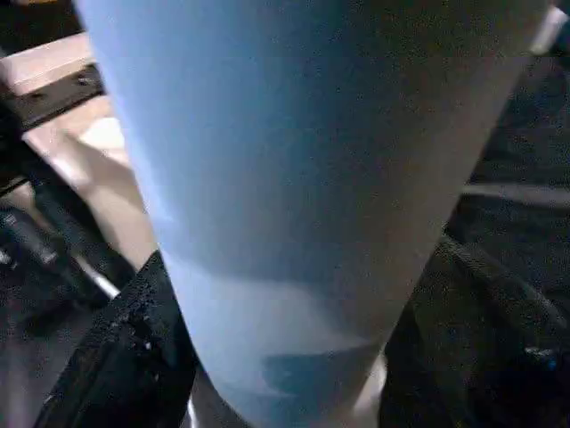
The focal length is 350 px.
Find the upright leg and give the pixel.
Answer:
(303, 178)

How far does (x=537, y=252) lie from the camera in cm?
24.5

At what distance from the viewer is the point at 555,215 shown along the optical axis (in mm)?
275

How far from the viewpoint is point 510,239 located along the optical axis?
0.25 m
